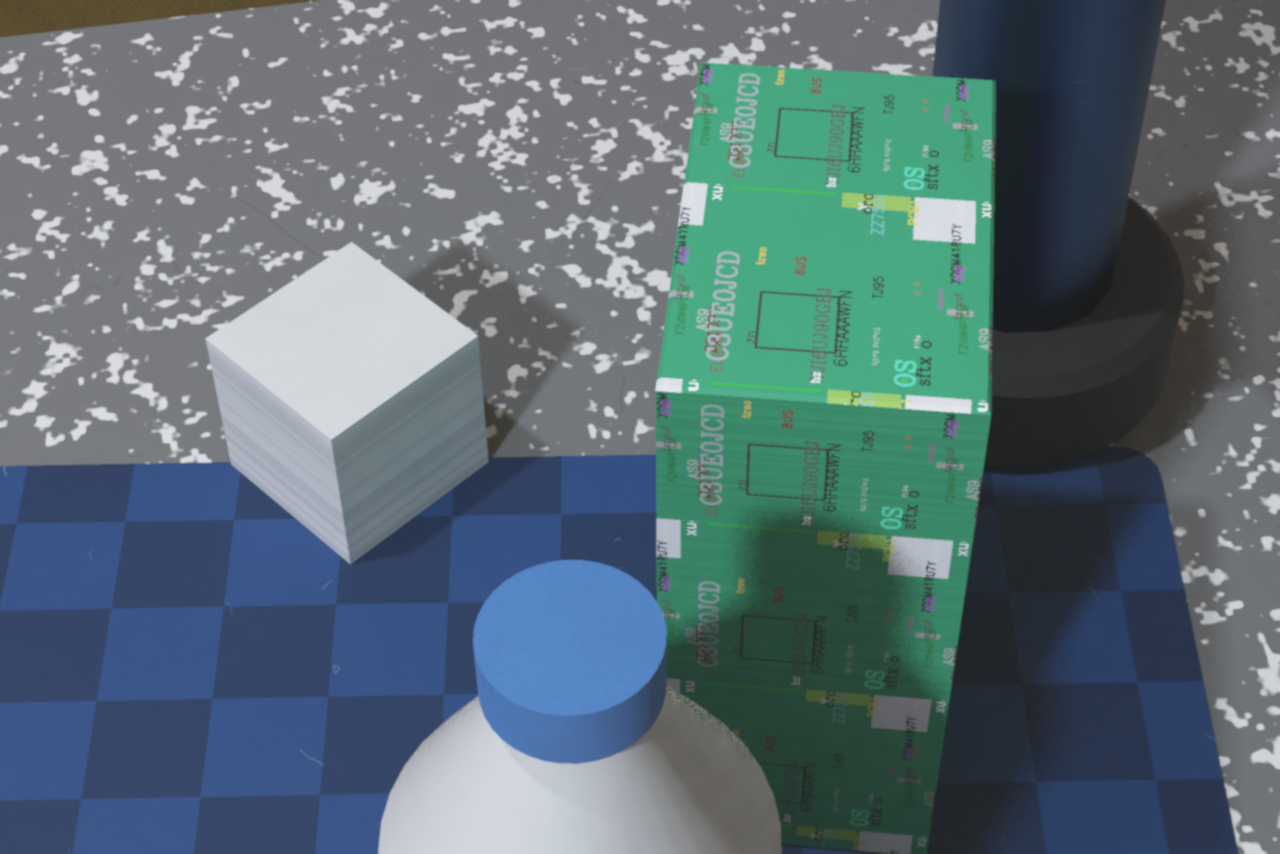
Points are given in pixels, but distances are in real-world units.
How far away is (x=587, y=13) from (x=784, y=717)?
31.7 centimetres

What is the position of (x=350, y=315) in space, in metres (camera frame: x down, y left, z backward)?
(-0.028, 0.074, -0.627)

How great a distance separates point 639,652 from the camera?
37.8cm

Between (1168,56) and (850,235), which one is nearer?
(850,235)

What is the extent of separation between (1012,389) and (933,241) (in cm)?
14.9

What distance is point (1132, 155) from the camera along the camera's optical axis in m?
0.612

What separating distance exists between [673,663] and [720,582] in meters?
0.031

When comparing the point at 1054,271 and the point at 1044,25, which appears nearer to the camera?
the point at 1044,25

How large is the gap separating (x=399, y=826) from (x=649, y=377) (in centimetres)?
27.7

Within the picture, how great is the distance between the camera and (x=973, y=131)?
0.510m

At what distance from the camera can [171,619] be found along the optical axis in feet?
2.047

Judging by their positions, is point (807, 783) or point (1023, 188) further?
point (1023, 188)

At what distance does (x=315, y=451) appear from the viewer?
2.002ft

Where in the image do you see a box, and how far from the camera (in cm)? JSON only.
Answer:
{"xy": [827, 430], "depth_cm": 46.7}

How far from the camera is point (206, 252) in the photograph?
28.07 inches

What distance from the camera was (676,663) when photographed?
528mm

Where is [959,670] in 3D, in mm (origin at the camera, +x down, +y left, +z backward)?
(61, -80, -611)

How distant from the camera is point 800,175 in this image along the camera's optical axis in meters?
0.502
